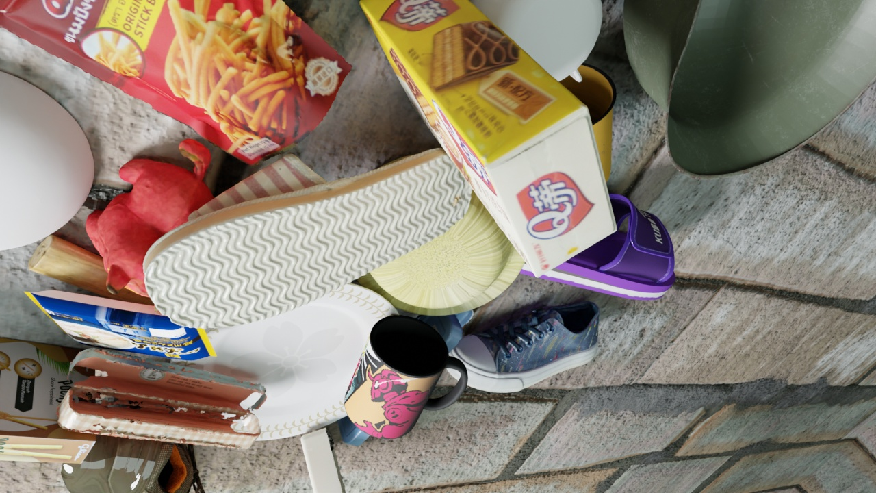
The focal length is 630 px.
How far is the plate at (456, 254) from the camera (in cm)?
59.7
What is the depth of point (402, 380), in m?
0.719
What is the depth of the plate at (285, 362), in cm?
65.1
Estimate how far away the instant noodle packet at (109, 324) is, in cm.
52.6
